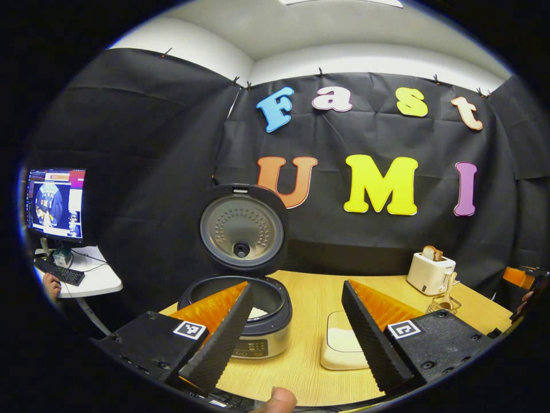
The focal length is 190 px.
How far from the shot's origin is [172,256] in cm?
84.5

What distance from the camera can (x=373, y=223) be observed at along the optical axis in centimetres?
68.4

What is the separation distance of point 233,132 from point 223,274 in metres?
0.912

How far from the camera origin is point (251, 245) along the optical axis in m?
0.400

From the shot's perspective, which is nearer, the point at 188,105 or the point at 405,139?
the point at 405,139

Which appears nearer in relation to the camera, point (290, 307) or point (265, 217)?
point (290, 307)

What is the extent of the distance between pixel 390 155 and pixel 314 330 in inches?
30.83

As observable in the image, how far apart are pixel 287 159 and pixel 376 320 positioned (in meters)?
0.869

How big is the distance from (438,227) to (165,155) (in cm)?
135.8

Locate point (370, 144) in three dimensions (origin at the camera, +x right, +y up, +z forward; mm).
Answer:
(416, 317, 682)

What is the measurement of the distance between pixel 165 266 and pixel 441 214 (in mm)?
1374

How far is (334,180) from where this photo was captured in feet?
2.518

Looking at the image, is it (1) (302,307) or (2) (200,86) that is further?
(2) (200,86)

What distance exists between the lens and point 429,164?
548mm

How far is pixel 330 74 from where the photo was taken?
0.771 m

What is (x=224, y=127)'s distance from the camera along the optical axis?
101.3 centimetres

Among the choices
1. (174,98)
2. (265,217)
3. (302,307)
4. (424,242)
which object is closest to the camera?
(265,217)

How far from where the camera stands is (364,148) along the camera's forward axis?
2.285ft

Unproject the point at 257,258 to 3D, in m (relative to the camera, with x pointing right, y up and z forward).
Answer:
(-0.042, -0.133, 0.398)

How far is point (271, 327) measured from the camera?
0.218 m

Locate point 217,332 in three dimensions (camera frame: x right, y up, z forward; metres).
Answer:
(-0.033, -0.072, 0.068)

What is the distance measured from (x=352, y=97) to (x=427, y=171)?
1.855 ft

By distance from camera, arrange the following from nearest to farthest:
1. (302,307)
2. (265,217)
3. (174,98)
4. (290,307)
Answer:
(290,307), (265,217), (302,307), (174,98)
